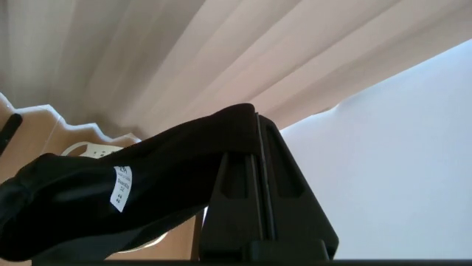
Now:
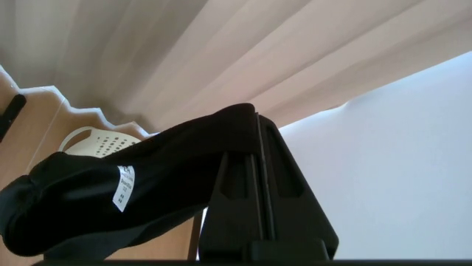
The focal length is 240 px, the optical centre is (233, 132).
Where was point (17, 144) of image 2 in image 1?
[14, 163]
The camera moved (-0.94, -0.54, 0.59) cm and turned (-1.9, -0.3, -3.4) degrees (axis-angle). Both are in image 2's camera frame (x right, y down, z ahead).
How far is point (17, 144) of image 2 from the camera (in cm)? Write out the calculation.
Same point in image 1: (14, 163)
Lens distortion: small
Corrected for the turn = (14, 163) rotated by (1.9, 0.3, 3.4) degrees = (16, 142)
Disparity in y = 142 − 144 = -2 px, too small to triangulate
Estimated depth ≈ 91.8 cm
